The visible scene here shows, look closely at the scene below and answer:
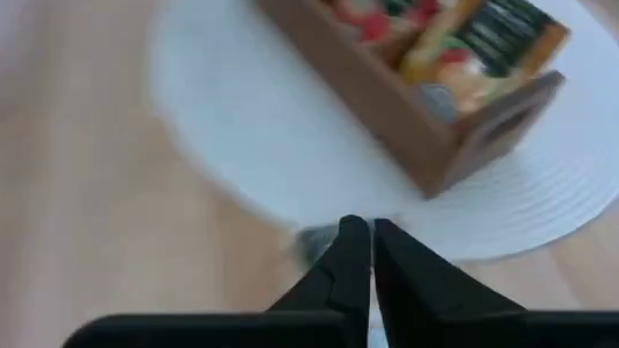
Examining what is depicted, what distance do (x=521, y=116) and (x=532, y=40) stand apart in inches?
1.60

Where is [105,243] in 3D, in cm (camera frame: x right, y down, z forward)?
(-10.5, 3.6, 20.1)

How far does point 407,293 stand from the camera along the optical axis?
0.07 m

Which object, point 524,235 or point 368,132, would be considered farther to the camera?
point 368,132

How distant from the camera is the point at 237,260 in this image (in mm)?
198

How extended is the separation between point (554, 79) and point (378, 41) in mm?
101

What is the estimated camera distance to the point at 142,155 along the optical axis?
232mm

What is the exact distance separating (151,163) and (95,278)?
0.07 meters

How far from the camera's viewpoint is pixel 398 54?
0.749ft

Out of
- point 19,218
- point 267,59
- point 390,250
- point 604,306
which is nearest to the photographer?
point 390,250

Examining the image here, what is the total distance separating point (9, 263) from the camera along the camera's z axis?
0.640ft

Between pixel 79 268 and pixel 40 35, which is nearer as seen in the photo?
pixel 79 268

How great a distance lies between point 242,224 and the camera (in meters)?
0.21

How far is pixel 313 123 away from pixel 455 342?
204mm

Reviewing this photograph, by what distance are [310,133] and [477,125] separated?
104 mm

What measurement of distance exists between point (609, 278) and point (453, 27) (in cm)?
16.3

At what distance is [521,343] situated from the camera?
0.117 feet

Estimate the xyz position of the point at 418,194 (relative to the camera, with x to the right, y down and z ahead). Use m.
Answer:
(0.064, 0.012, 0.219)

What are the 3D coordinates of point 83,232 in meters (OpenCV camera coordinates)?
(-0.118, 0.030, 0.205)

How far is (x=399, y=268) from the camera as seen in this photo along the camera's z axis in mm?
75

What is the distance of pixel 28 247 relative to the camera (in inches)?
7.86

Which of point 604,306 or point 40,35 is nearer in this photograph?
point 604,306

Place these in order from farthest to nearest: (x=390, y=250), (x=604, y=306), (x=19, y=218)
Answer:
(x=19, y=218)
(x=604, y=306)
(x=390, y=250)
